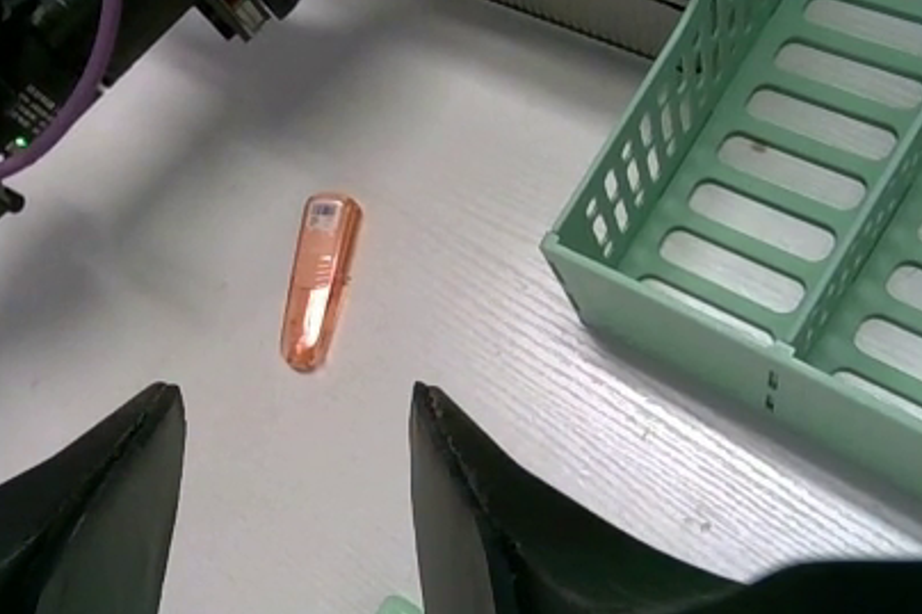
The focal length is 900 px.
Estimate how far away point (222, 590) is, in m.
0.408
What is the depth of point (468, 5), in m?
0.448
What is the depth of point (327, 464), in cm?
40.6
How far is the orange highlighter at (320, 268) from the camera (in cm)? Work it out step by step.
True size ≈ 8.6 cm
Edge pixels: (298, 371), (337, 194)
Size in the image = √((337 − 298)² + (371 − 194)²) = 181 px
Distance = focal length × true size ÷ size in the image = 900 × 8.6 ÷ 181 = 42.8 cm
